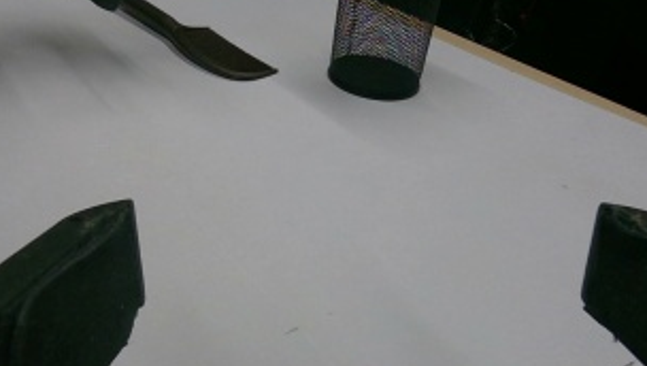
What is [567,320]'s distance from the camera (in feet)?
0.71

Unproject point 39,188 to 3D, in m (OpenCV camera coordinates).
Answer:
(-0.152, 0.003, 0.246)

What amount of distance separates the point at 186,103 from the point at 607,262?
0.31m

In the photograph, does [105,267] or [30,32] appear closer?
[105,267]

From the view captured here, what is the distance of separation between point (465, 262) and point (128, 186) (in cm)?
18.6

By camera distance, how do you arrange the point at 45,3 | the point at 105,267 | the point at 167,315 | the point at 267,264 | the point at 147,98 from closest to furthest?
the point at 105,267, the point at 167,315, the point at 267,264, the point at 147,98, the point at 45,3

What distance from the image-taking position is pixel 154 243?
223 millimetres

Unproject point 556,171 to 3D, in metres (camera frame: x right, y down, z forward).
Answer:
(0.163, -0.008, 0.324)

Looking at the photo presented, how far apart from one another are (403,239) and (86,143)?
0.20 meters

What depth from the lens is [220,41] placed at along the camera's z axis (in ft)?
1.43

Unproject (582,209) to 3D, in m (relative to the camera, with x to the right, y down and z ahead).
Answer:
(0.162, 0.017, 0.289)

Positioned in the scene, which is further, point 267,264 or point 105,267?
point 267,264

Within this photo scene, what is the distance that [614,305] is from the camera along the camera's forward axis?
84 millimetres

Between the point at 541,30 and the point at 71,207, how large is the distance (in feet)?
6.27

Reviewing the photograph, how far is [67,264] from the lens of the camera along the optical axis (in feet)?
0.21

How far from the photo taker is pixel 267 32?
0.48 meters

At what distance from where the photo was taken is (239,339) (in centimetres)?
18.7

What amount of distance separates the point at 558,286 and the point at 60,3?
52.1 cm

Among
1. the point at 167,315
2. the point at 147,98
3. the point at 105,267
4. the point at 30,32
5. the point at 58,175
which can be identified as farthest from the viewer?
the point at 30,32

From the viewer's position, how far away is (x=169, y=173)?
0.27m

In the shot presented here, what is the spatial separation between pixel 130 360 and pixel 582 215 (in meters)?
0.26

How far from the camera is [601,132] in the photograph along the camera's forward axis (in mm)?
382
